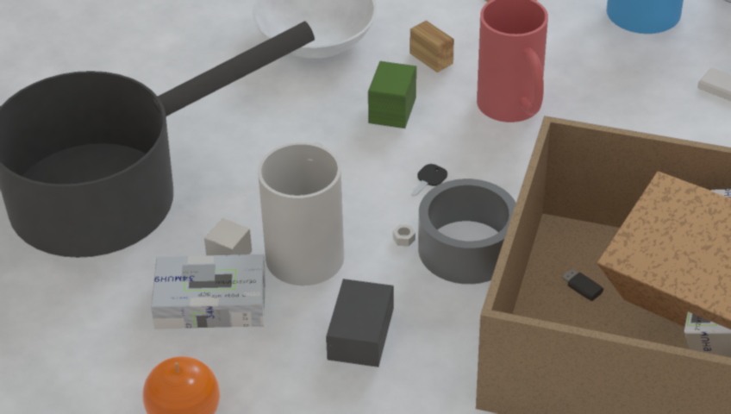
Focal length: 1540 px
the pot seen at 102,144 or the box seen at 359,323 nearer to camera
Answer: box
What's the distance from my viewpoint to the mug seen at 511,59 in m?
Answer: 1.55
Estimate the camera's range to the key seen at 429,177. (in m)
Answer: 1.54
